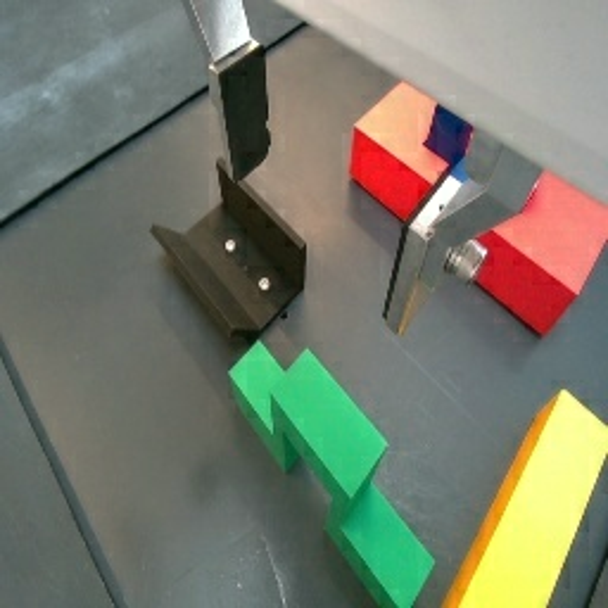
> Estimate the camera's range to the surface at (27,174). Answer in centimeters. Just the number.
40.2
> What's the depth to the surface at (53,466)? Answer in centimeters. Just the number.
28.9
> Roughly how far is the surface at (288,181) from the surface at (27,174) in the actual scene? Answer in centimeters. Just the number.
28.7
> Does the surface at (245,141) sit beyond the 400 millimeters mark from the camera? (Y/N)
N
